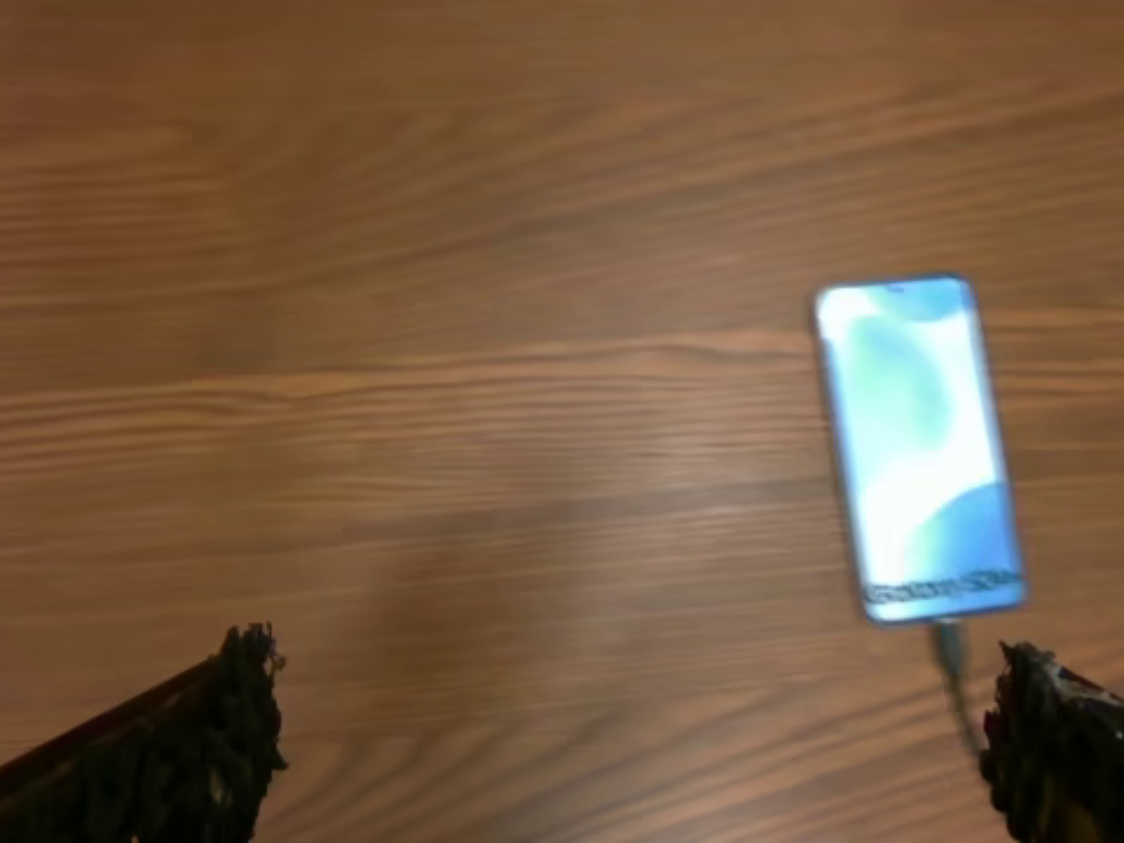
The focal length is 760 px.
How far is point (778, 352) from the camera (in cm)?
36.1
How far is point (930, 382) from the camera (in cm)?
35.6
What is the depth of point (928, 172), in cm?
38.2
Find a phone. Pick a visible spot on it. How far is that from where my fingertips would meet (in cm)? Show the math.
Where the fingertips would meet: pixel (636, 692), depth ≈ 9.5 cm
Phone: pixel (930, 518), depth ≈ 34.6 cm
Ahead = object depth - fingertip depth = 34.6 - 9.5 = 25.1 cm
Right of the fingertips ≈ 13.2 cm
Down from the fingertips ≈ 1.0 cm
Distance = √(ahead² + right² + down²) = √(25.1² + 13.2² + 1.0²) = 28.4 cm
